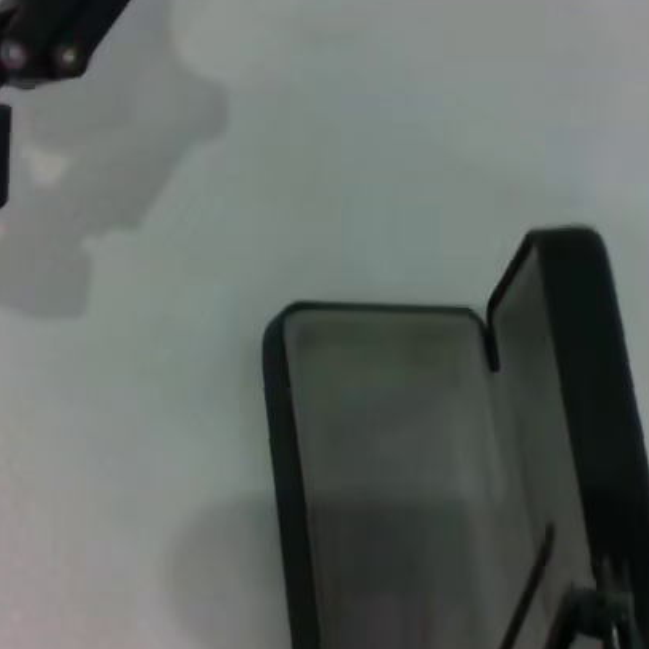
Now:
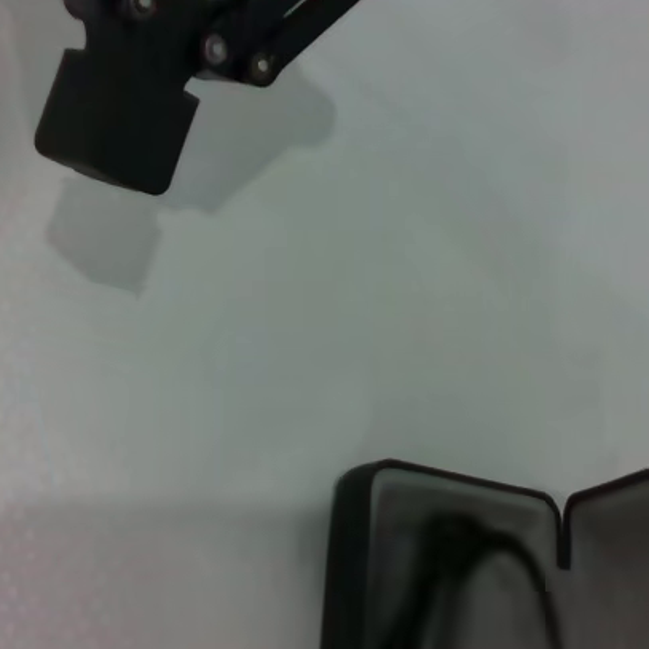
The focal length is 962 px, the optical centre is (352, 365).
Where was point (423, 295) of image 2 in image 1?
[315, 156]
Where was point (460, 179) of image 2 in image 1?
[331, 38]
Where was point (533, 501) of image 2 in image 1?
[457, 317]
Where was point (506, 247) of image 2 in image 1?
[395, 92]
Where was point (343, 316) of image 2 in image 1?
[236, 192]
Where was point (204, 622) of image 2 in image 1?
[158, 482]
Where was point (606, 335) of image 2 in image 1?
[523, 151]
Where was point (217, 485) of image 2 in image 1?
[143, 365]
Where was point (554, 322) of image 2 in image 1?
[461, 151]
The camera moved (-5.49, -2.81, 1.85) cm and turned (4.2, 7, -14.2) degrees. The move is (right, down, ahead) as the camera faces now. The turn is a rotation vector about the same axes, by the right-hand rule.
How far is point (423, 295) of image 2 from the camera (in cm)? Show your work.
Match in image 1: (315, 156)
Lens distortion: small
Without the rotation = (315, 156) rotated by (-4.2, -7, 14.2) degrees = (242, 210)
Shift in x = 242 - 423 = -181 px
Pixels from centre = 242 - 352 = -110 px
Depth = (focal length · move right - pixels from centre · move ahead) / shift = (962 · (-5.49) - (-110) · 1.85) / (-181) = (-5281.38 - (-203.5)) / (-181) = -5077.88 / (-181) = 28.1 cm
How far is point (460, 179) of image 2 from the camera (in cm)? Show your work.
Match in image 1: (331, 38)
Lens distortion: small
Without the rotation = (331, 38) rotated by (-4.2, -7, 14.2) degrees = (287, 103)
Shift in x = 287 - 460 = -173 px
Pixels from centre = 287 - 352 = -65 px
Depth = (focal length · move right - pixels from centre · move ahead) / shift = (962 · (-5.49) - (-65) · 1.85) / (-173) = (-5281.38 - (-120.25)) / (-173) = -5161.13 / (-173) = 29.8 cm
